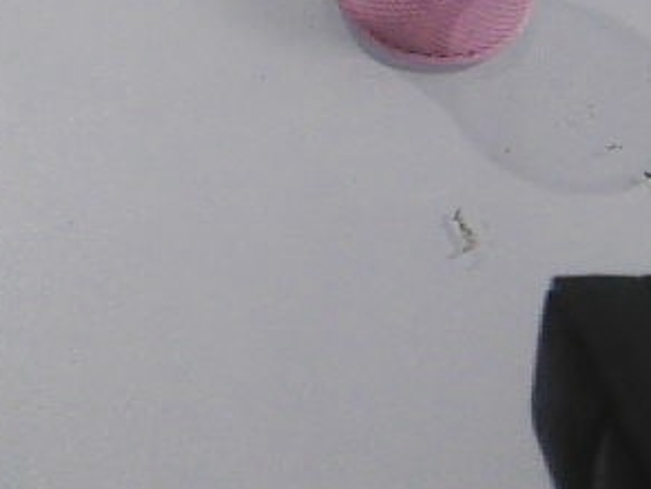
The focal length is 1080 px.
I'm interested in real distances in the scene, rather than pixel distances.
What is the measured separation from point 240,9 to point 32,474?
19.7cm

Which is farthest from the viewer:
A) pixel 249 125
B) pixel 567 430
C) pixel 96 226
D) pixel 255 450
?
pixel 249 125

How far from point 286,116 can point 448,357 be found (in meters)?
0.109

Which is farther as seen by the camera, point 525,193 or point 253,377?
point 525,193

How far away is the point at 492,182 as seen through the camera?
0.406 metres

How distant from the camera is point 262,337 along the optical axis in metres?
0.370

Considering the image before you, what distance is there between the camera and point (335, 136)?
0.410 m

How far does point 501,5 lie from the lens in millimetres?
405

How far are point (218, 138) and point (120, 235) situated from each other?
5.4 cm

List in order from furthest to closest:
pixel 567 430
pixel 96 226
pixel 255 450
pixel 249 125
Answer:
pixel 249 125, pixel 96 226, pixel 255 450, pixel 567 430

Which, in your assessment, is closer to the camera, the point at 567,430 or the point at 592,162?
the point at 567,430

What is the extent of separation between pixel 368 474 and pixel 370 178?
107 mm

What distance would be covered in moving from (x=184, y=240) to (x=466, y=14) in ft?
0.442

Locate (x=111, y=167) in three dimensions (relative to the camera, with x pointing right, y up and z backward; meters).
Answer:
(-0.078, 0.028, -0.395)

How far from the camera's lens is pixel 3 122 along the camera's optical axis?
1.312 ft

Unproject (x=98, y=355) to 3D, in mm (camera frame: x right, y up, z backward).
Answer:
(-74, -36, -362)

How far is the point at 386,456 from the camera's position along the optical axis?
1.166 feet

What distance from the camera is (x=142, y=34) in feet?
1.395

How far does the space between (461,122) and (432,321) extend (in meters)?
0.084

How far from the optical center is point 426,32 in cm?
41.5

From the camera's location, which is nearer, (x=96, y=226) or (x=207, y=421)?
(x=207, y=421)

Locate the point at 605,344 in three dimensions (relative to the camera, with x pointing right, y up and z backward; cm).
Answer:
(2.4, -0.8, -9.9)

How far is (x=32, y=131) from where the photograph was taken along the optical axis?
399 millimetres
